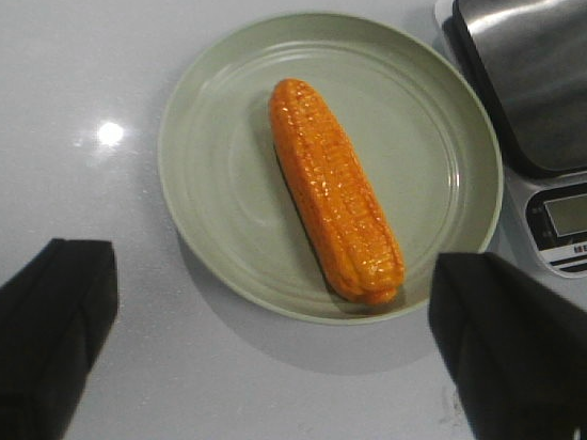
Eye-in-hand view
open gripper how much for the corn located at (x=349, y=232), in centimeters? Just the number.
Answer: 3.9
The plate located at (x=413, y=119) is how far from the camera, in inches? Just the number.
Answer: 13.2
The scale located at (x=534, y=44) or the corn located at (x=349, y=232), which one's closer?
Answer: corn
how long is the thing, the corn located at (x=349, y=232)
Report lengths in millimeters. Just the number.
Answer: 132
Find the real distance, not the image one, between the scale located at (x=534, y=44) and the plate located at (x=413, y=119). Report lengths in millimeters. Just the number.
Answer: 90
